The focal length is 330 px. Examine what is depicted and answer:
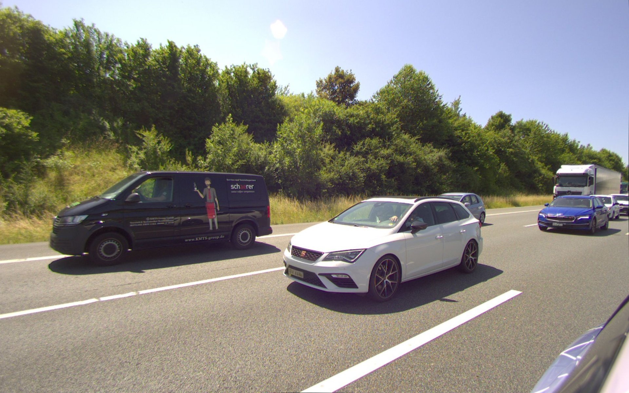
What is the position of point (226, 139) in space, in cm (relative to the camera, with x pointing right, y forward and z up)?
(-480, 1857, 295)

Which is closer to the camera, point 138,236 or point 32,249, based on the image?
point 138,236

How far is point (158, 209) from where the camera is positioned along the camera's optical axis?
6.96m

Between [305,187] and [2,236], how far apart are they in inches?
562

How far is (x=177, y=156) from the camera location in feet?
68.3

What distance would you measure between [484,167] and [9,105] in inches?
1617

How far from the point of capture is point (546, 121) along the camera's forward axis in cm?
6523

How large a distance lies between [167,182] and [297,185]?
1321cm

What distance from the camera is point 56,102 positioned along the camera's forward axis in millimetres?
19834

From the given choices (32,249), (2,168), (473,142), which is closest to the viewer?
(32,249)

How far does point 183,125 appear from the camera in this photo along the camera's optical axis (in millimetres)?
22546

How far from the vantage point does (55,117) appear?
18.1 m

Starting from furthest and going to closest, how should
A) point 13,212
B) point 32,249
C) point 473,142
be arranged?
point 473,142 → point 13,212 → point 32,249

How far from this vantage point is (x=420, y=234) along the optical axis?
200 inches

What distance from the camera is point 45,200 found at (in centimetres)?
1271

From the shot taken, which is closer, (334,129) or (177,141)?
(177,141)

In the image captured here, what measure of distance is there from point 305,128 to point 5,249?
51.6 feet

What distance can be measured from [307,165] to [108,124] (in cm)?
1226

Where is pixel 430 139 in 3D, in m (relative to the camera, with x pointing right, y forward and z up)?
(13.73, 37.21, 5.93)

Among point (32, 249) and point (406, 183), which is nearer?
point (32, 249)

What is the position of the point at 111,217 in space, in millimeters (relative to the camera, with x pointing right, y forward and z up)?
(-3945, 6461, -467)

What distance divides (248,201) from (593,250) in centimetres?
922

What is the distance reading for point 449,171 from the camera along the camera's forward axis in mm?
31870
